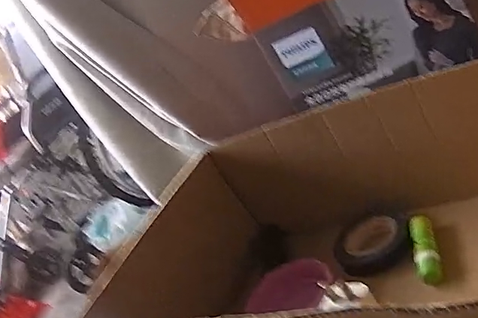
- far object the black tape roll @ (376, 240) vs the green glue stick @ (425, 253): black tape roll
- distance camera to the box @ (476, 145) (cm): 43.6
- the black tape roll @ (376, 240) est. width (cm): 6.4
